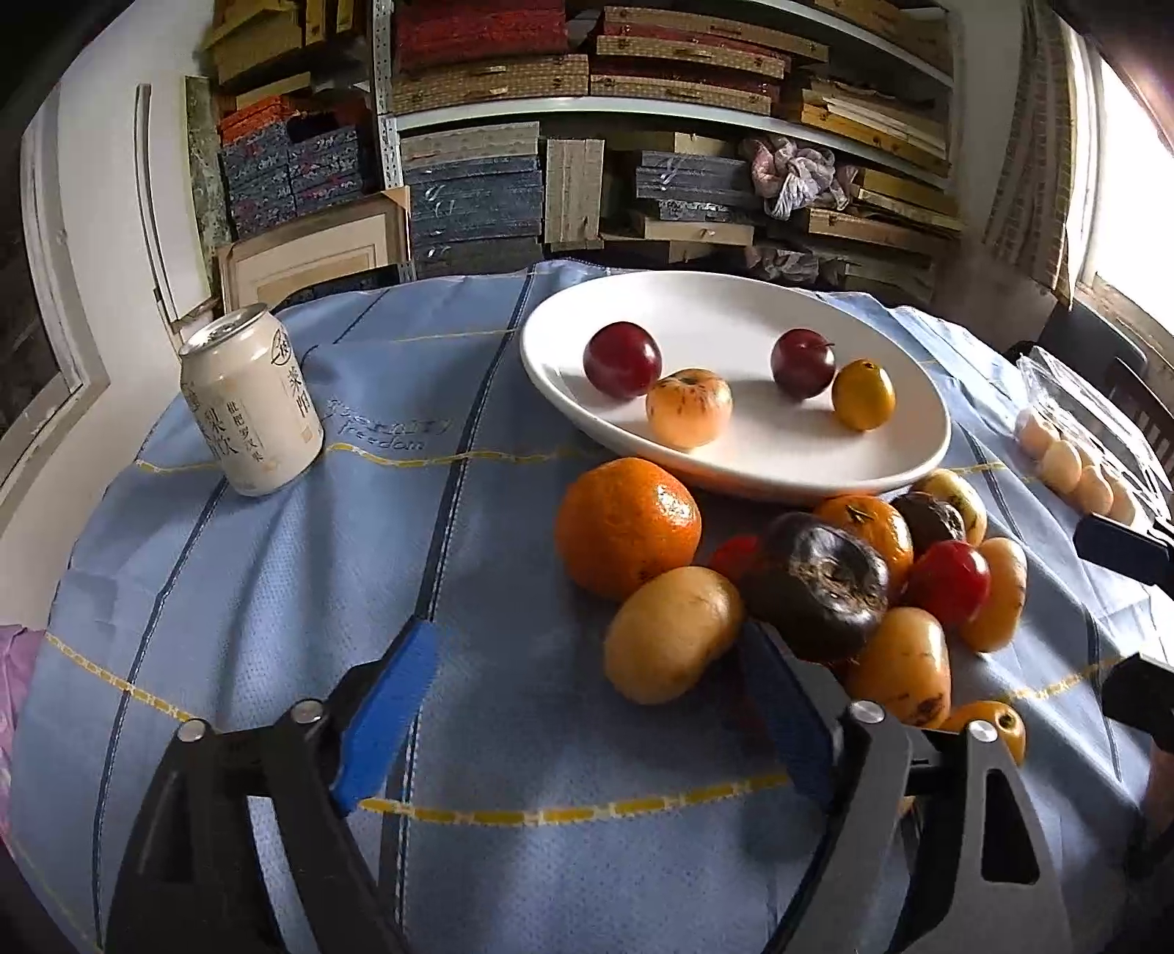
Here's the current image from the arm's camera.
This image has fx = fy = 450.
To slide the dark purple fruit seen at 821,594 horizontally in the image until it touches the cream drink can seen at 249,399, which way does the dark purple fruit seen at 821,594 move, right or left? left
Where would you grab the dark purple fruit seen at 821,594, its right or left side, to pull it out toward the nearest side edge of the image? right
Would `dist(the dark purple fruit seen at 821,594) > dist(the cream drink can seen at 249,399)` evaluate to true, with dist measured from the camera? no
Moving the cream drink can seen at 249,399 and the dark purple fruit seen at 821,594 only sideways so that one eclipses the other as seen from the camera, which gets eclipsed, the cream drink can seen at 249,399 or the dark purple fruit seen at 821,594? the cream drink can
